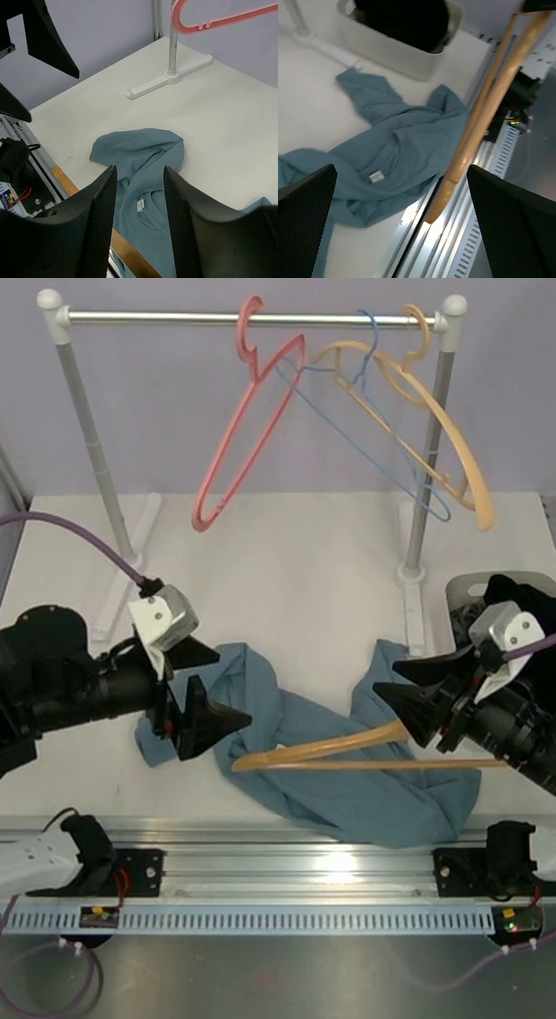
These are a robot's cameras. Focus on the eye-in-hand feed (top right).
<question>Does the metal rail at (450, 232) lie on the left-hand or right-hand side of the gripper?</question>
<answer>right</answer>
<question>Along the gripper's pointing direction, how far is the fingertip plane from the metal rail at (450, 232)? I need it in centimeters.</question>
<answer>8.3 centimeters</answer>
